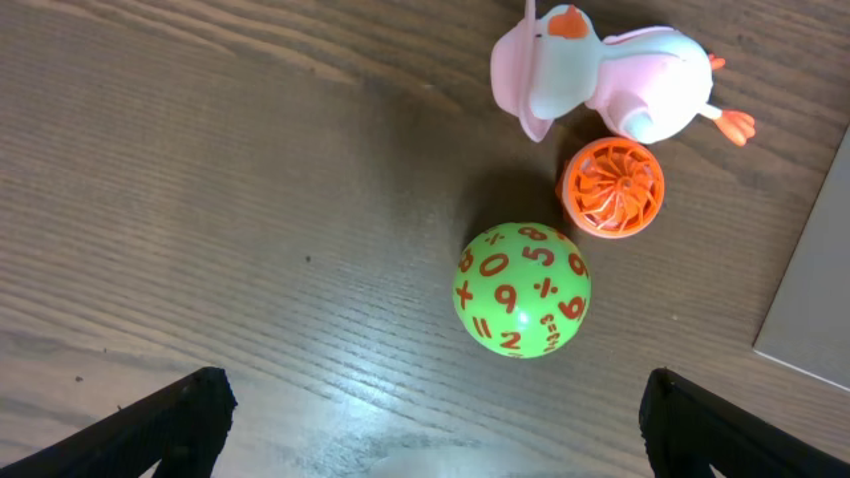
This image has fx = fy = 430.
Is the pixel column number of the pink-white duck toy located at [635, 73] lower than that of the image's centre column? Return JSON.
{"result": "no"}
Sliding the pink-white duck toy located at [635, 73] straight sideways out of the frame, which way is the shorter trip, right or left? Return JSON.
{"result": "right"}
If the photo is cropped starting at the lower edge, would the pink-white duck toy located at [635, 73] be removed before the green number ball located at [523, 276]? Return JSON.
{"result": "no"}
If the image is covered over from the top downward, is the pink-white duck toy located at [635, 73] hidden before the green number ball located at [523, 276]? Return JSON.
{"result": "yes"}
